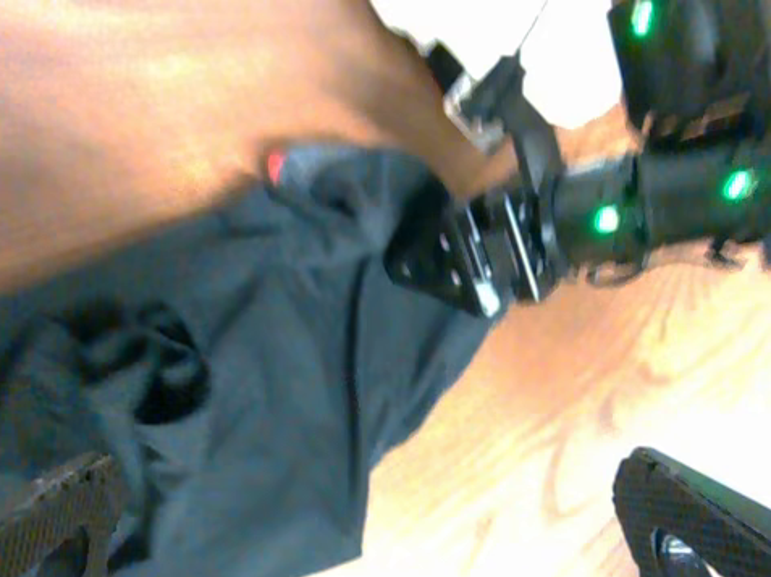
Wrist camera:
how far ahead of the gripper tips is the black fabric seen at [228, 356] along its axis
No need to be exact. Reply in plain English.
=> To be level with the black fabric seen at [228, 356], the gripper must still advance 7 in.
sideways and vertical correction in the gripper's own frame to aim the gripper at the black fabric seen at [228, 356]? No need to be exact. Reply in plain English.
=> To line the gripper up with the black fabric seen at [228, 356] in its own frame, it should move 3 in to the left and 4 in down.
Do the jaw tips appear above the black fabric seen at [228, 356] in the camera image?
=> No.
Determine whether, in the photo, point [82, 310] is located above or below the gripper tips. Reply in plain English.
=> Point [82, 310] appears above the gripper tips in the photo.
